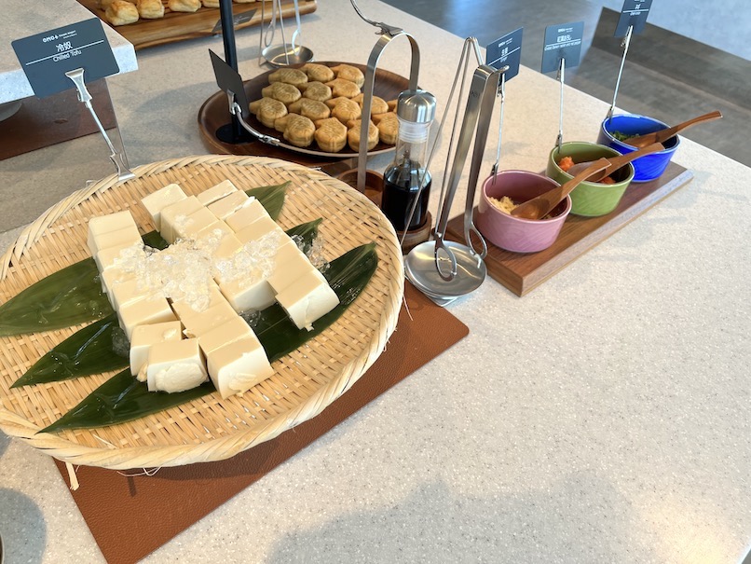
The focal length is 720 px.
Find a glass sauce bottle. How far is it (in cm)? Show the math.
Position in the image: (409, 161)
Endpoints: (402, 230), (416, 90)
Span in pixels = √((416 − 402)² + (230 − 90)²) = 141 px
True span ≈ 14.2 cm
Distance from the camera = focal length × true span ÷ span in pixels = 720 × 14.2 ÷ 141 = 72.5 cm
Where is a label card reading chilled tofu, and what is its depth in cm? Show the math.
Position in the image: (65, 56)
Endpoints: (20, 65), (110, 47)
Span in pixels = √((110 − 20)² + (65 − 47)²) = 92 px
True span ≈ 8.3 cm
Distance from the camera = focal length × true span ÷ span in pixels = 720 × 8.3 ÷ 92 = 65.0 cm
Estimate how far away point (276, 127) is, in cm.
90.7
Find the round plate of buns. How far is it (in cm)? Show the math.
Position in the image: (320, 108)
Endpoints: (205, 104), (395, 112)
Span in pixels = √((395 − 205)² + (112 − 104)²) = 190 px
True span ≈ 24.3 cm
Distance from the camera = focal length × true span ÷ span in pixels = 720 × 24.3 ÷ 190 = 92.1 cm
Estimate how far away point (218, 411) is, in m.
0.577
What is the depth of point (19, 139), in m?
0.833
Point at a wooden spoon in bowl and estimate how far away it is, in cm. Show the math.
Position in the image: (555, 194)
Endpoints: (514, 216), (607, 160)
Span in pixels = √((607 − 514)² + (216 − 160)²) = 109 px
True span ≈ 11.3 cm
Distance from the camera = focal length × true span ÷ span in pixels = 720 × 11.3 ÷ 109 = 74.6 cm
